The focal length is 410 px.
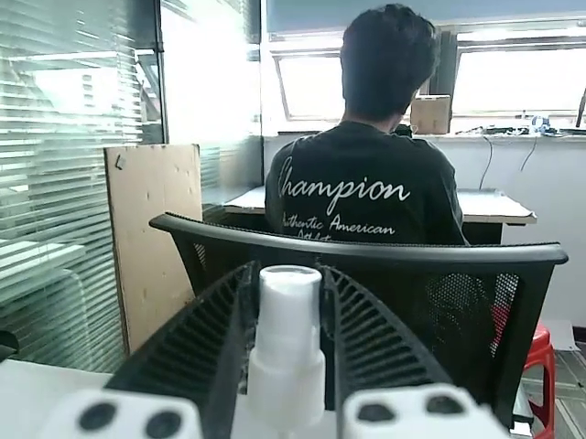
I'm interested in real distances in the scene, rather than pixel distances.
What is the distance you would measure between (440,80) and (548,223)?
94.9 centimetres

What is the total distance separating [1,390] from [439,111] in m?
2.15

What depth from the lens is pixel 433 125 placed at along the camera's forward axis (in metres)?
2.21

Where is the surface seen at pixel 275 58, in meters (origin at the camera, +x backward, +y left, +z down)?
(-2.428, 0.148, -0.947)

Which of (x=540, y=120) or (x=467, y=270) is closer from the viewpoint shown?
(x=467, y=270)

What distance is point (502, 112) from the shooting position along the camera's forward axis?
2.24 metres

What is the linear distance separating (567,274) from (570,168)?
554mm

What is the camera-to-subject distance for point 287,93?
2.46 metres

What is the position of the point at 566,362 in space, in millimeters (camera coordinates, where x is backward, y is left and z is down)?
(-1941, -1250, 671)

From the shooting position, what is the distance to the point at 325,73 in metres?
2.40

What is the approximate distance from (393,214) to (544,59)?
6.303ft

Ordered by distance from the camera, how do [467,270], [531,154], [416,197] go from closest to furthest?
[467,270]
[416,197]
[531,154]

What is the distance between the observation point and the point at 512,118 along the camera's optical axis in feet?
7.35

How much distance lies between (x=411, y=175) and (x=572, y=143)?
1754mm

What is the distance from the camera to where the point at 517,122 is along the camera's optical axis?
2240 millimetres

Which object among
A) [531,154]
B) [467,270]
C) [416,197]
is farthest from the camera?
[531,154]

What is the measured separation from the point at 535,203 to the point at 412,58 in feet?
5.45

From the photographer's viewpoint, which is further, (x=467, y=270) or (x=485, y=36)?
(x=485, y=36)

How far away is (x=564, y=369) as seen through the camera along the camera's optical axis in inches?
74.23

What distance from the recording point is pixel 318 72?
7.890ft

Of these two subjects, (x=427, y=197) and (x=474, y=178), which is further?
(x=474, y=178)

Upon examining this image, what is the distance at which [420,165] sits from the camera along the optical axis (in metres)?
0.82

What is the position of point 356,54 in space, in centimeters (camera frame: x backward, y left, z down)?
(-86.9, -11.8, -34.9)
